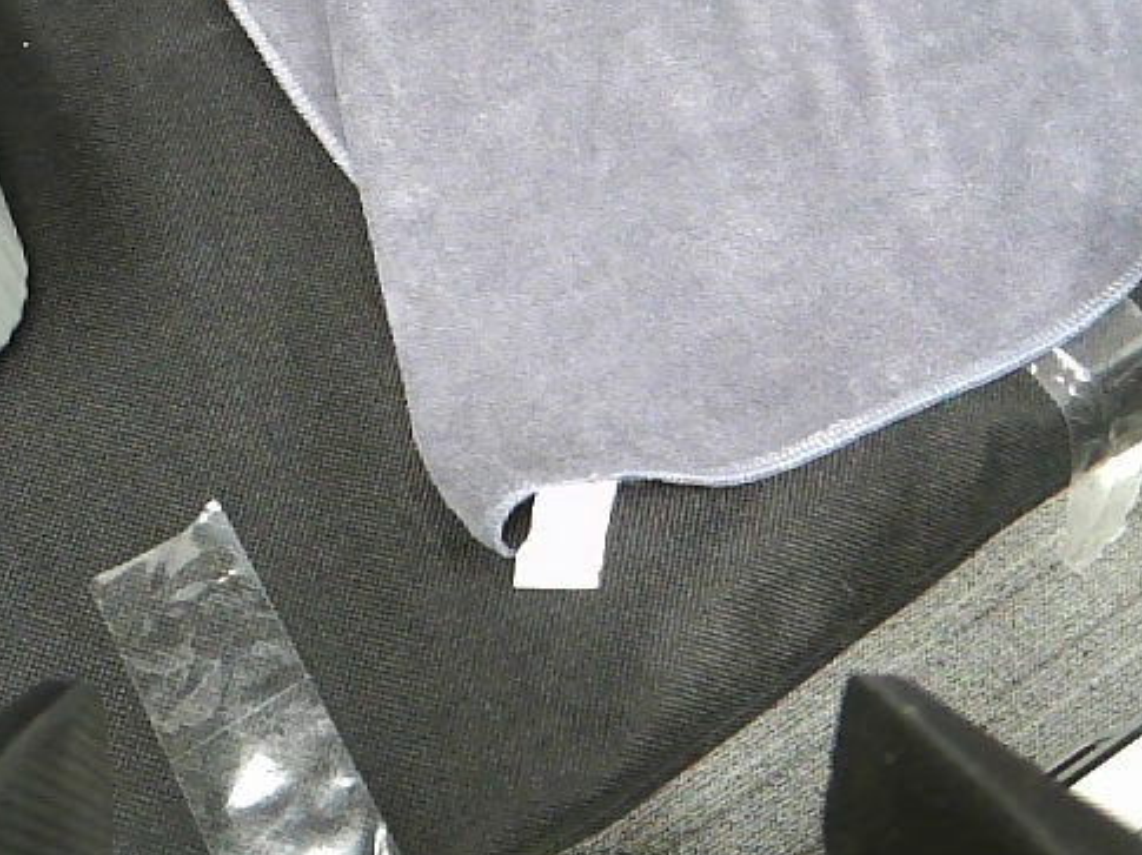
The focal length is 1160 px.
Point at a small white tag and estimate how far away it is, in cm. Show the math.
Location: (561, 552)
Edge pixels: (554, 586), (572, 484)
Apparent size = sqrt((572 - 554)^2 + (586 - 484)^2) = 104 px
Physical size ≈ 3.1 cm
Distance = focal length * physical size / apparent size = 1160 * 3.1 / 104 = 34.6 cm
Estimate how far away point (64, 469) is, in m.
0.362
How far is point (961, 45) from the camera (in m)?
0.420
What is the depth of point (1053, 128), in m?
0.407
